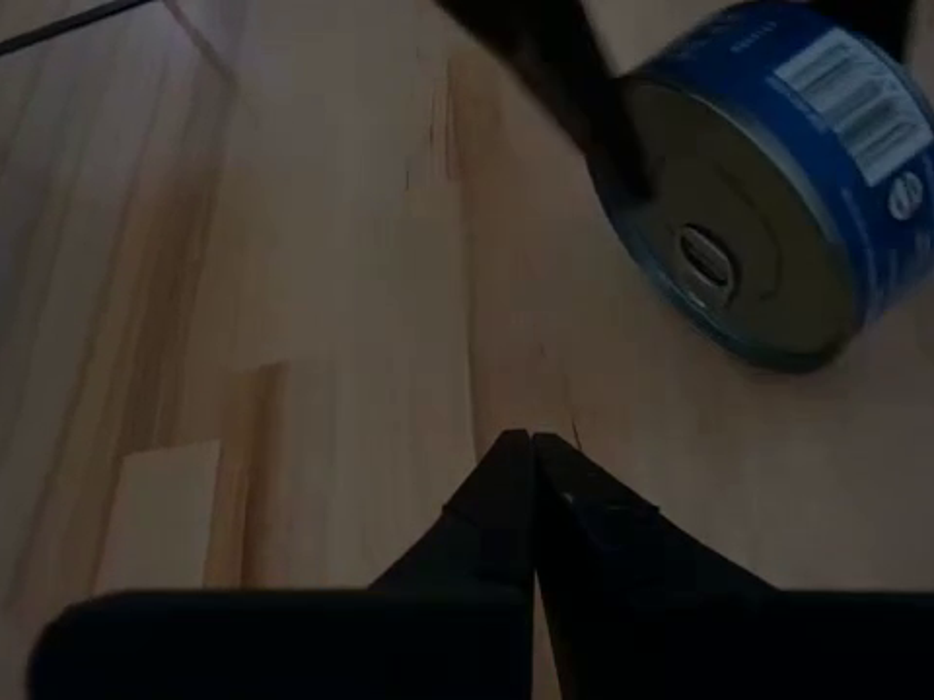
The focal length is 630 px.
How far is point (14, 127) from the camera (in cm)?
35.2
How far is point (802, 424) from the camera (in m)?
0.171
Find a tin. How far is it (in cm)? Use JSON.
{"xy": [792, 232], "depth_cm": 13.1}
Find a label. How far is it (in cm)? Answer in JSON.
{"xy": [843, 80], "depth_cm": 11.9}
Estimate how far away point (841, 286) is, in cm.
13.0
